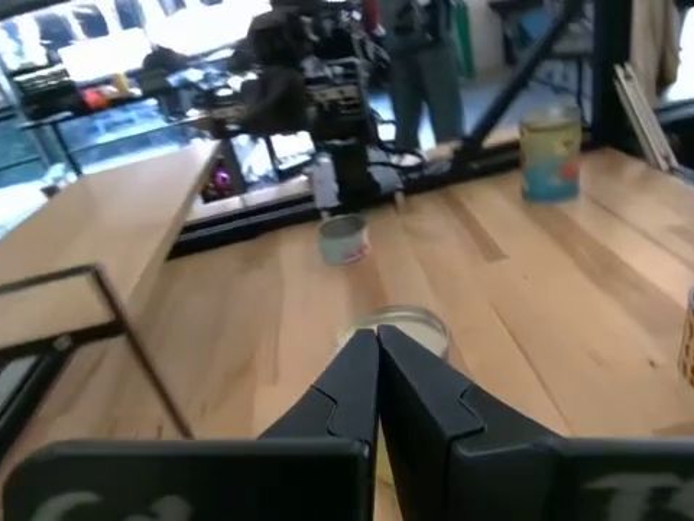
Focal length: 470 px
The camera's distance to the surface at (628,227) comes out to 489 mm.
The image puts the surface at (563,394) at a depth of 330 mm.
Between the surface at (628,227) and the surface at (563,394), the distance is 246 mm.
The surface at (285,404) is at a depth of 374 mm.
The camera is separated from the surface at (483,372) by 361 mm.
distance from the surface at (483,372) to the surface at (285,404) is roughly 157 mm
